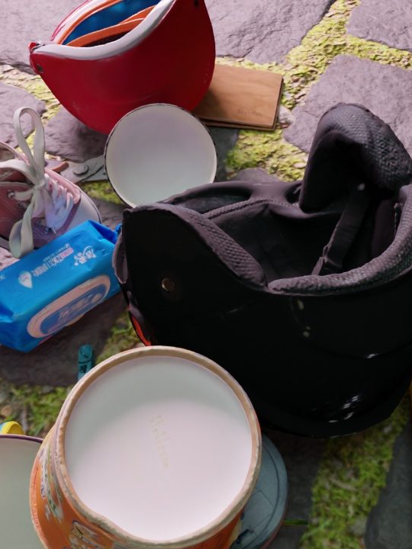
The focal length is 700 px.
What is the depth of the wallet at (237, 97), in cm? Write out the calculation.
Edge pixels: (192, 110), (277, 122)
Real span ≈ 10.5 cm
Apparent span = √((277 - 192)² + (122 - 110)²) = 86 px
Distance from the camera = focal length · real span / apparent span = 700 · 10.5 / 86 = 85.5 cm
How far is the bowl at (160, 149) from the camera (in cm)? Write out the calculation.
Edge pixels: (104, 155), (217, 155)
Real span ≈ 12.1 cm
Apparent span = 217 - 104 = 113 px
Distance from the camera = focal length · real span / apparent span = 700 · 12.1 / 113 = 75.0 cm
